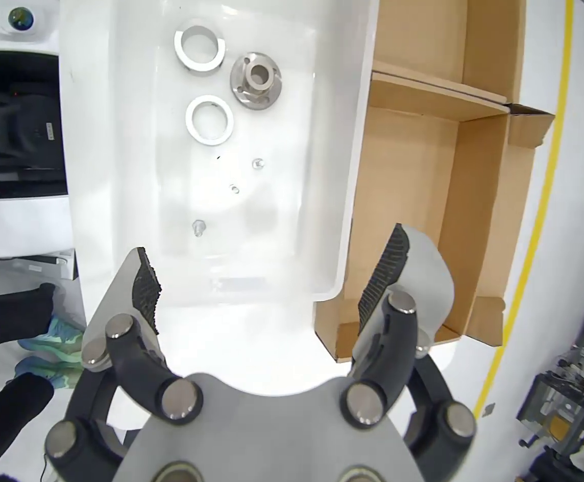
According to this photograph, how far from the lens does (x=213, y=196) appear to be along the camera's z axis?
0.276m

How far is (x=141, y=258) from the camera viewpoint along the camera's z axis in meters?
0.102

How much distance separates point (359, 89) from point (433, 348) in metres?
0.468

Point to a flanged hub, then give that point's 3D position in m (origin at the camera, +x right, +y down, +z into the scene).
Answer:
(256, 81), at (-0.039, -0.164, 0.245)

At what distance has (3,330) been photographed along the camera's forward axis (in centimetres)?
58.9

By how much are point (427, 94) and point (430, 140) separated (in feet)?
0.320

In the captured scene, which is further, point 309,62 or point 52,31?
point 52,31

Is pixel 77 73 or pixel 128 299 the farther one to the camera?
pixel 77 73

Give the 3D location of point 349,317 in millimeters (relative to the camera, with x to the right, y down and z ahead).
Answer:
(83, 117, 375)

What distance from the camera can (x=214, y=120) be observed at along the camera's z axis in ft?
0.839

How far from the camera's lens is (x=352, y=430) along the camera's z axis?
0.179ft

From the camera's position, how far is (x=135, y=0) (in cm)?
20.6

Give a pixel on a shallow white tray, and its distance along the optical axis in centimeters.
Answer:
(331,126), 26.7 centimeters

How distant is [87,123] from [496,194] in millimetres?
488

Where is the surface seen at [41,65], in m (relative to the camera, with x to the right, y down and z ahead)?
(-0.539, -0.380, 0.442)

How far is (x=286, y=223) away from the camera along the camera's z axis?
310 millimetres

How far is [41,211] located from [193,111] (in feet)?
1.712

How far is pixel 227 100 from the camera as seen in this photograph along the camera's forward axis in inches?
10.03

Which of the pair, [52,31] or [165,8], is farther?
[52,31]
